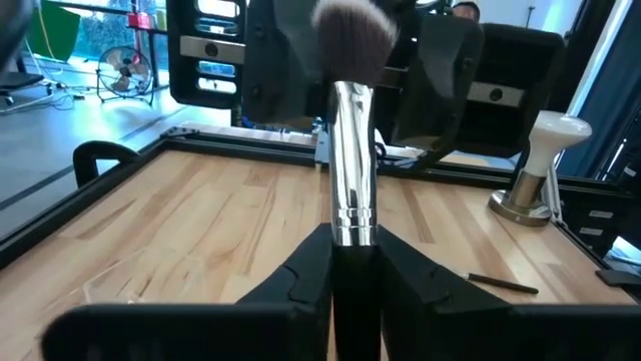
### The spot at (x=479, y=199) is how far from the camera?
About 24.0 in from the camera.

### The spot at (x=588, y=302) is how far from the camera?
About 15.3 in from the camera.

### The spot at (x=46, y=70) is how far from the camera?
About 146.1 in from the camera.

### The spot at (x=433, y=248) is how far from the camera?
About 17.8 in from the camera.

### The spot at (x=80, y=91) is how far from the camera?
About 138.7 in from the camera.

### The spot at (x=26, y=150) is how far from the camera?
About 91.6 in from the camera.

